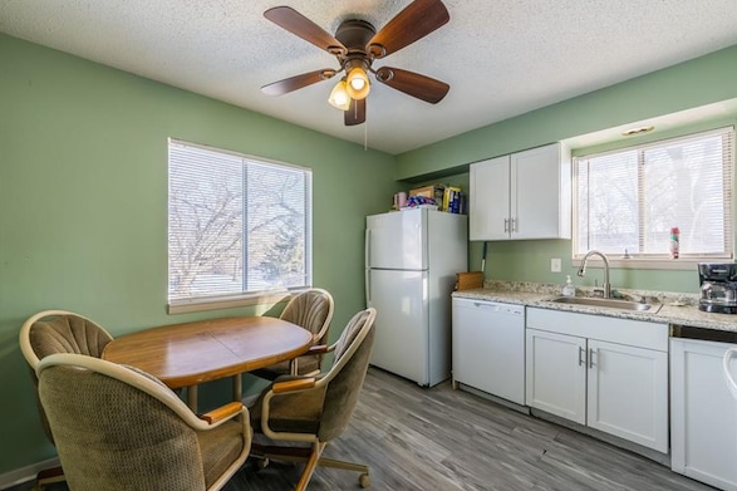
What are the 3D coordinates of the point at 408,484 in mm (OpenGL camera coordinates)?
(219, -1333, -1746)

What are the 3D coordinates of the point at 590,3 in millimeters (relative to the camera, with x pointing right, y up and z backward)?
(1069, 1171, -1568)

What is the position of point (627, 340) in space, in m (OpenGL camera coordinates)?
(1.62, -0.60, -2.03)

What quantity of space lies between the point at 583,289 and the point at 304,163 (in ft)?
8.96

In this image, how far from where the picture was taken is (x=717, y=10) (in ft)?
5.40

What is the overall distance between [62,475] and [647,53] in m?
4.12

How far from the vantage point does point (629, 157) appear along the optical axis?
2602 millimetres

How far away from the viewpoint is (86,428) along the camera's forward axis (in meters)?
0.89

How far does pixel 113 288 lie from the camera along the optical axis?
1979 mm

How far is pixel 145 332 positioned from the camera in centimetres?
201

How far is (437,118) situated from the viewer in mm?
2898

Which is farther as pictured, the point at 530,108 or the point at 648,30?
the point at 530,108

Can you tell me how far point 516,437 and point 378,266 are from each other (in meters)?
1.84

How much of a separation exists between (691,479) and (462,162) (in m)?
2.73

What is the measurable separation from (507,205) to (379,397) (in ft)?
6.86

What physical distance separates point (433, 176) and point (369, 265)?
135 cm

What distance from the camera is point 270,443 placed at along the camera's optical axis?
208cm

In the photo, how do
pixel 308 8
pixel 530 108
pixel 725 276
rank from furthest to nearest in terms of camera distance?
pixel 530 108 > pixel 725 276 > pixel 308 8

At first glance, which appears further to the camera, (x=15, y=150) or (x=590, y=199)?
(x=590, y=199)

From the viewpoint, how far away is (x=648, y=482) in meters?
1.79

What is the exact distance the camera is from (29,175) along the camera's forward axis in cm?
172

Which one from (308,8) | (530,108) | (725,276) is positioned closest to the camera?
(308,8)

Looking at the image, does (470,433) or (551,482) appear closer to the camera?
(551,482)
